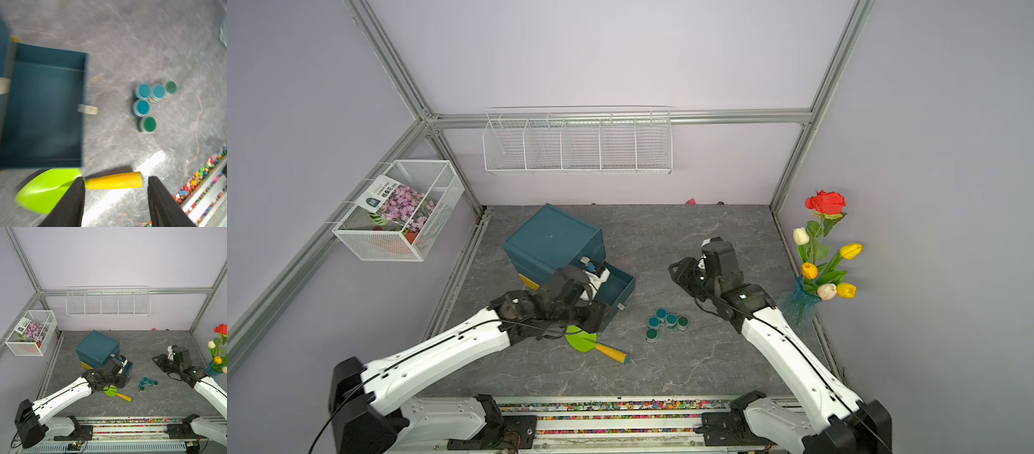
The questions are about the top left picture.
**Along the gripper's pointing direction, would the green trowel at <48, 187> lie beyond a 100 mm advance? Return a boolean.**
false

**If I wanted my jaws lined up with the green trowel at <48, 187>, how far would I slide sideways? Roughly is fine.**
left by 0.11 m

